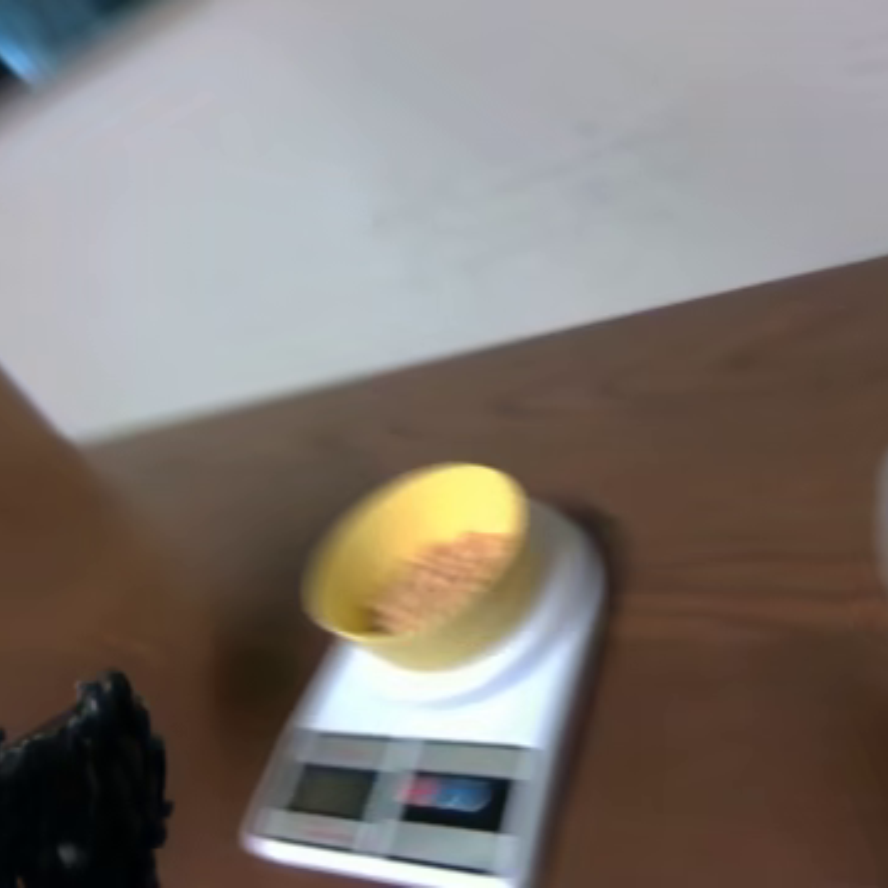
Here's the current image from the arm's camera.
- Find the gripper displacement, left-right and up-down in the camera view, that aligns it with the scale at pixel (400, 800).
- 6 cm left, 24 cm down.
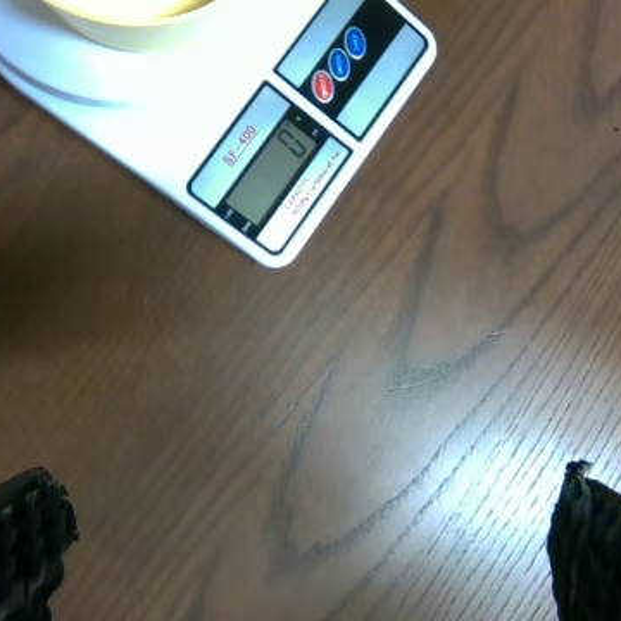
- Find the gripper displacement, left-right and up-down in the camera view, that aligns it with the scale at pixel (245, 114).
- 3 cm left, 4 cm up.
